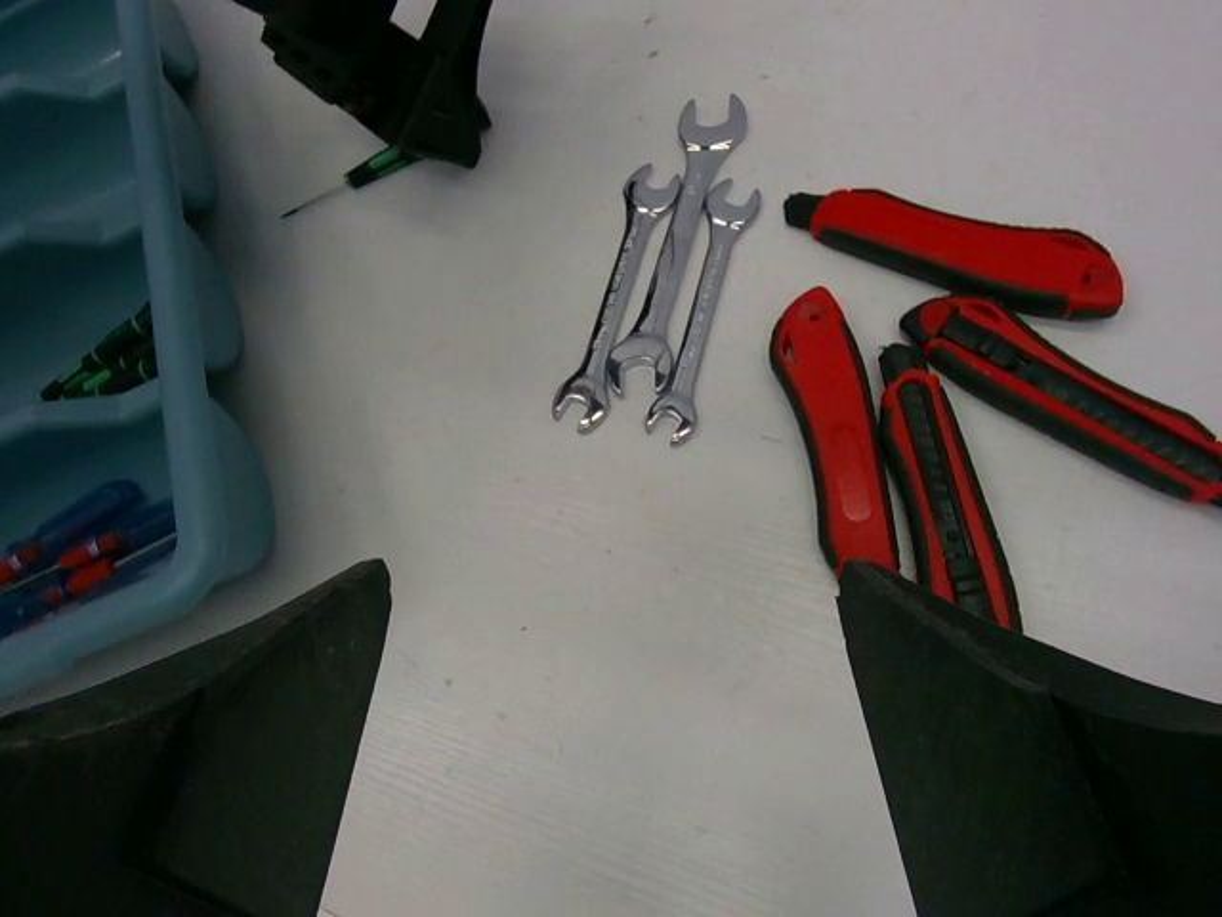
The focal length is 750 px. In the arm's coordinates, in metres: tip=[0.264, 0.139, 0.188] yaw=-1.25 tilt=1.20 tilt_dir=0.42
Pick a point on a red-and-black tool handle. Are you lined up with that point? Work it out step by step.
Red-and-black tool handle: pixel (1045, 272)
Spot straight below the gripper: (727, 663)
Gap right in the image ≈ 0.153 m
Gap up in the image ≈ 0.160 m
Image right, in the arm's axes = (cos(yaw), sin(yaw)) = (cos(-1.25), sin(-1.25)) = (0.315, -0.949)
Image up, in the arm's axes = (-sin(yaw), cos(yaw)) = (0.949, 0.315)
Move = gap right × image right + gap up × image up = 0.153 × (0.315, -0.949) + 0.160 × (0.949, 0.315) = (0.200, -0.095) m
Target = tip + move = (0.264, 0.139) + (0.200, -0.095) = (0.464, 0.044) m
Distance to move = √(0.200² + (-0.095)²) = 0.221 m
Lined up (within 0.02 m)? 0.221 ≥ 0.02, so no
